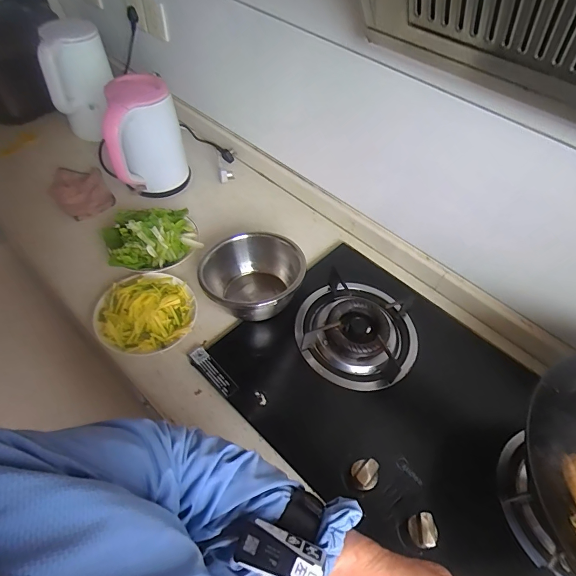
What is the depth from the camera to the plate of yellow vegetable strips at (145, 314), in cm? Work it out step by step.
Opposite edges: (93, 316), (196, 316)
Physical span across the view ≈ 18.9 cm
Span in pixels = 196 - 93 = 103 px
Focal length ≈ 380 px
Depth = focal length × physical span / span in pixels = 380 × 18.9 / 103 = 69.7 cm
